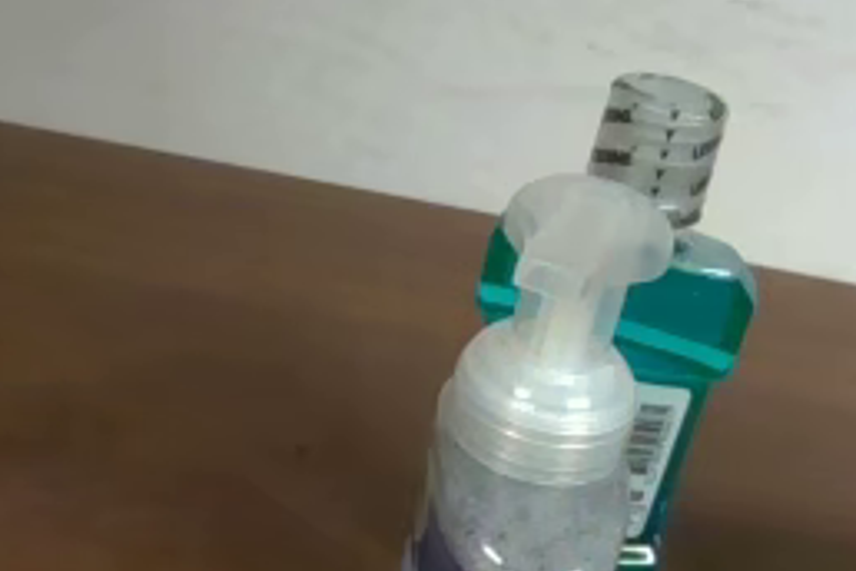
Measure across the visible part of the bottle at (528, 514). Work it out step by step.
Actual size ~ 4.5 cm
Edges: (426, 492), (620, 535)
Size in the image = sqrt((620 - 426)**2 + (535 - 492)**2) = 199 px
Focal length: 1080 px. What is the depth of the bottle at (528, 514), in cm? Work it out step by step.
Depth = focal length * actual size / size in the image = 1080 * 4.5 / 199 = 24.4 cm
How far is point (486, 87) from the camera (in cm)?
59.3
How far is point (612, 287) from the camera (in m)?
0.224
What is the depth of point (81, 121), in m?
0.612
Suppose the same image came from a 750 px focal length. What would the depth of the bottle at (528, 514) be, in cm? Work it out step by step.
Depth = focal length * actual size / size in the image = 750 * 4.5 / 199 = 17.0 cm
